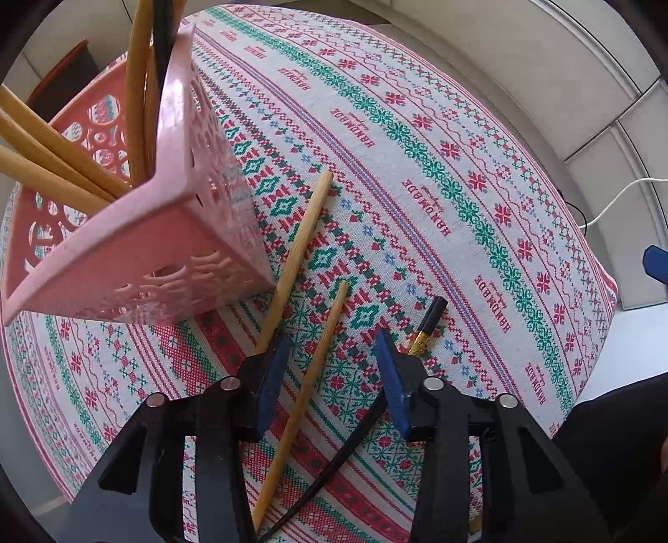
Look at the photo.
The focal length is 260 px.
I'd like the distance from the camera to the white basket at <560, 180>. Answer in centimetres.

Not found

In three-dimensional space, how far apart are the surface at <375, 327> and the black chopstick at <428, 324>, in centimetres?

Around 2.7 cm

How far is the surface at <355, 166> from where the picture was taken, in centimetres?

Around 14.2 cm

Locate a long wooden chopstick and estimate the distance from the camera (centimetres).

<299, 251>, 12.4 cm

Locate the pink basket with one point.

<125, 251>

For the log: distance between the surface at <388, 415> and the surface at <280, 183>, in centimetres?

Around 13.9 cm

